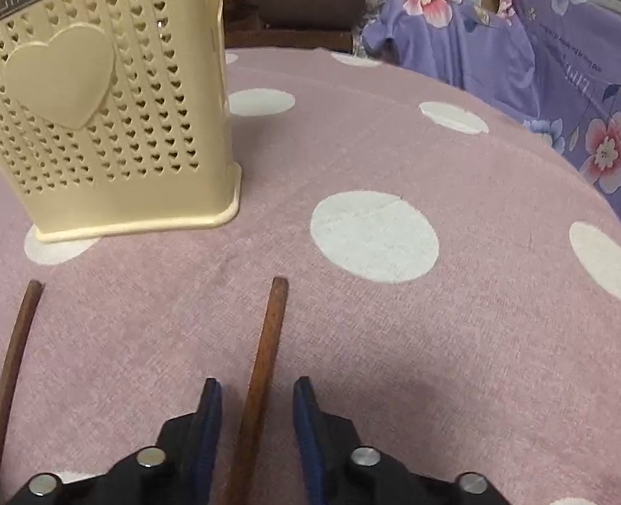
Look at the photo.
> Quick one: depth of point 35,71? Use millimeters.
108 mm
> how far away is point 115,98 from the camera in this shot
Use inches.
5.1 in
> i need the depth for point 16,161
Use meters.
0.140 m
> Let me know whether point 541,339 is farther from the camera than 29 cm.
no
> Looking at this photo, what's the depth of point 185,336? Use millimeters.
141 mm
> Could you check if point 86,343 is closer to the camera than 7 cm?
no
